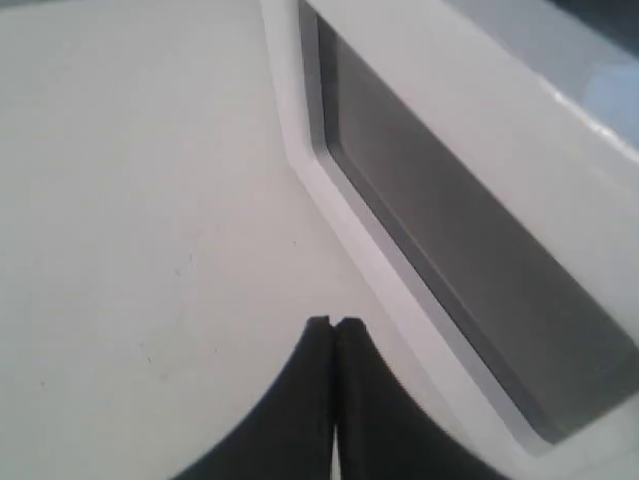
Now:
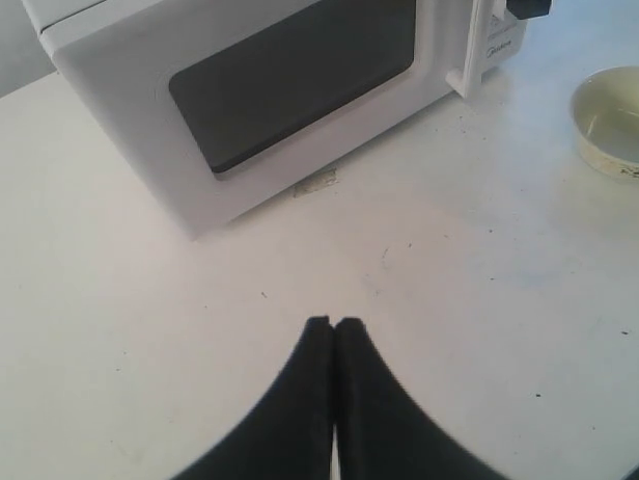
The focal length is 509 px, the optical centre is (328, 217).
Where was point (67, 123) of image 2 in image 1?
[211, 10]
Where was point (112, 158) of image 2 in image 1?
[244, 55]
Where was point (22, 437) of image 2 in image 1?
[49, 299]
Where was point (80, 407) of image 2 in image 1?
[122, 291]
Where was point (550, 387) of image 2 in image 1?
out of view
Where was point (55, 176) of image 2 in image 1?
[181, 54]
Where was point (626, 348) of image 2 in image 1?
out of view
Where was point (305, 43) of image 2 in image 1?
out of view
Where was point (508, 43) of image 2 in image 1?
out of view
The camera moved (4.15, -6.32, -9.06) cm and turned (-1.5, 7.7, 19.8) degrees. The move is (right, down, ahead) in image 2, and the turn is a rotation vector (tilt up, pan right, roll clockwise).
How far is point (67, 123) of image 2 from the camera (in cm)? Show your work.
Match in image 1: (211, 10)
Lens distortion: small
Without the rotation = (211, 10) rotated by (1.5, -7.7, -19.8) degrees = (65, 51)
Disparity in y = 51 − 123 = -72 px
Pixels from centre = 51 − 217 = -166 px
Depth = (focal length × move down − pixels from centre × move ahead) ÷ disparity = (509 × (-6.32) − (-166) × (-9.06)) ÷ (-72) = (-3216.88 − 1503.96) ÷ (-72) = -4720.84 ÷ (-72) = 65.6 cm
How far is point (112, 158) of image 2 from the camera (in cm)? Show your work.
Match in image 1: (244, 55)
Lens distortion: small
Without the rotation = (244, 55) rotated by (1.5, -7.7, -19.8) degrees = (117, 86)
Disparity in y = 86 − 158 = -72 px
Pixels from centre = 86 − 217 = -131 px
Depth = (focal length × move down − pixels from centre × move ahead) ÷ disparity = (509 × (-6.32) − (-131) × (-9.06)) ÷ (-72) = (-3216.88 − 1186.86) ÷ (-72) = -4403.74 ÷ (-72) = 61.2 cm
